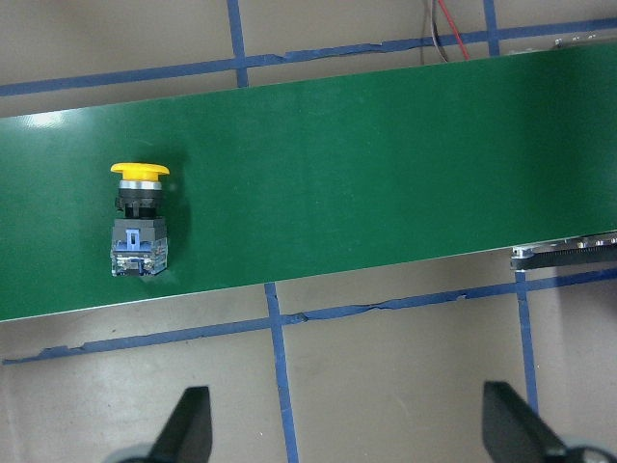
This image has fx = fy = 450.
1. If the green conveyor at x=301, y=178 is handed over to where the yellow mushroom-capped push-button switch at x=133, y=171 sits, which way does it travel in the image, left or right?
left
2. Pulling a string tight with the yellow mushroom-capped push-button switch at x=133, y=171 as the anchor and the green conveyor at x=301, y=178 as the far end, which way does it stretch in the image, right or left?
right
